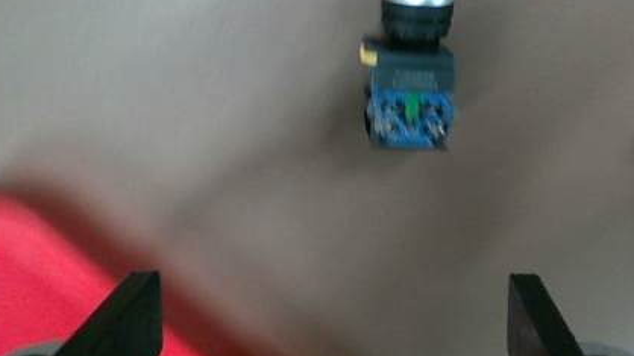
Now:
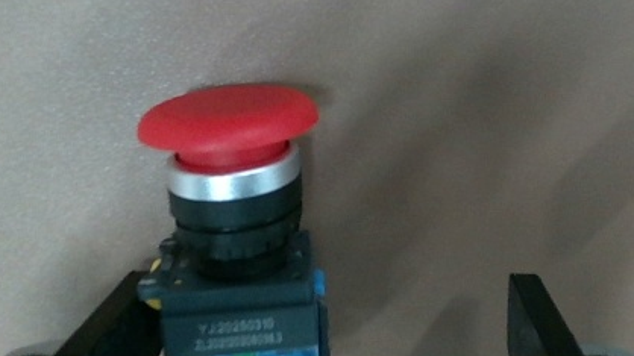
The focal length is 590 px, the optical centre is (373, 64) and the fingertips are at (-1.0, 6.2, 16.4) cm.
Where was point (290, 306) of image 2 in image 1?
[443, 68]
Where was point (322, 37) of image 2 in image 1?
out of view
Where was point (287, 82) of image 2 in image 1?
out of view
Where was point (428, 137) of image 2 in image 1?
[517, 2]
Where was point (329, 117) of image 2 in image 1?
out of view
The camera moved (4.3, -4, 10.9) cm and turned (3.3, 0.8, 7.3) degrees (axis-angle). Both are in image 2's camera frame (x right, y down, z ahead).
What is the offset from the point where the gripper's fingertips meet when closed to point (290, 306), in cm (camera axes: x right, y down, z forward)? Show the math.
Same point in image 1: (443, 68)
Lens distortion: small
With the camera's turn undone = (443, 68) rotated by (-3.3, -0.8, -7.3) degrees = (437, 93)
Shift in y = 93 − 306 = -213 px
Pixels from centre = 93 − 64 = 29 px
Depth = (focal length × move down − pixels from centre × move ahead) ÷ shift = (590 × (-4) − 29 × 10.9) ÷ (-213) = (-2360 − 316.1) ÷ (-213) = -2676.1 ÷ (-213) = 12.6 cm
Right of the camera = (x − centre x) × depth ÷ focal length = (290 − 373) × 12.6 ÷ 590 = -1.8 cm
Down from the camera = (y − centre y) × depth ÷ focal length = (306 − 64) × 12.6 ÷ 590 = 5.2 cm
From the fingertips = (right, down, depth) − fingertips = (-1.8, 5.2, 12.6) − (-1.0, 6.2, 16.4) = (-0.8, -1.0, -3.8) cm
Between the fingers? maybe
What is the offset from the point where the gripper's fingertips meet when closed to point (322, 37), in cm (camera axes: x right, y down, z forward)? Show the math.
Same point in image 1: out of view, so can't triangulate
Depth ≈ 14.8 cm
Right of the camera = (x − centre x) × depth ÷ focal length = (322 − 373) × 14.8 ÷ 590 = -1.3 cm
Down from the camera = (y − centre y) × depth ÷ focal length = (37 − 64) × 14.8 ÷ 590 = -0.7 cm
From the fingertips = (right, down, depth) − fingertips = (-1.3, -0.7, 14.8) − (-1.0, 6.2, 16.4) = (-0.3, -6.9, -1.6) cm
Between the fingers? no
